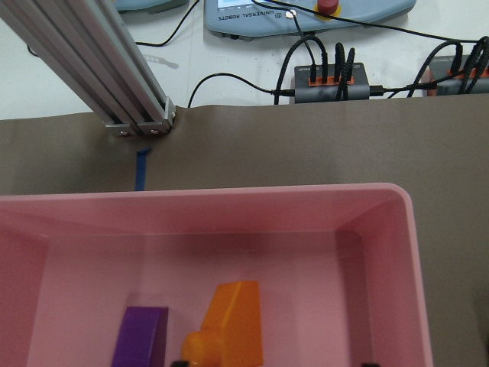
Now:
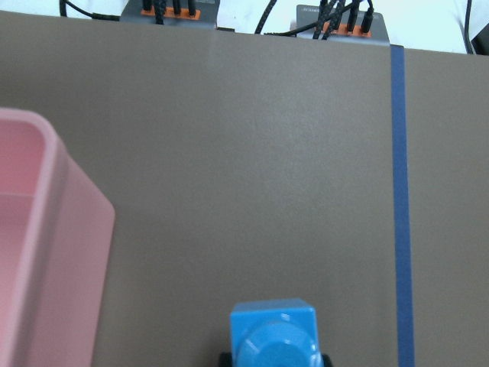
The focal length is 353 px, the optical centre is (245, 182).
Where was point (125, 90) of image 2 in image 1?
[346, 150]
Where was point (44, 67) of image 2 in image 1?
[285, 141]
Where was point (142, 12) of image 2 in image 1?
[309, 84]
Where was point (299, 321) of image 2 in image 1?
out of view
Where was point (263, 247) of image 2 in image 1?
[478, 253]
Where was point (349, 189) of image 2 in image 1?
out of view
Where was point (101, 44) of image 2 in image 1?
[319, 120]
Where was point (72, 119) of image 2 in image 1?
[314, 176]
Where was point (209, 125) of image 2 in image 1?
[414, 168]
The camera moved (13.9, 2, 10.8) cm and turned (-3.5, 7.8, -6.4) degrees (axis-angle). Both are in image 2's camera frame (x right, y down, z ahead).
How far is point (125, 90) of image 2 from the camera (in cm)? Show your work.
Match in image 1: (346, 150)
Lens distortion: small
Corrected for the turn = (346, 150) rotated by (3.5, -7.8, 6.4) degrees = (300, 138)
Parallax in x = 300 − 125 = 175 px
Pixels from centre = 300 − 245 = 55 px
Depth = (focal length × move right − pixels from centre × move ahead) ÷ parallax = (353 × 13.9 − 55 × 10.8) ÷ 175 = (4906.7 − 594) ÷ 175 = 4312.7 ÷ 175 = 24.6 cm
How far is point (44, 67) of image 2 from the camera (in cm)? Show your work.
Match in image 1: (285, 141)
Lens distortion: small
Corrected for the turn = (285, 141) rotated by (3.5, -7.8, 6.4) degrees = (243, 121)
Parallax in x = 243 − 44 = 199 px
Pixels from centre = 243 − 245 = -2 px
Depth = (focal length × move right − pixels from centre × move ahead) ÷ parallax = (353 × 13.9 − (-2) × 10.8) ÷ 199 = (4906.7 − (-21.6)) ÷ 199 = 4928.3 ÷ 199 = 24.8 cm
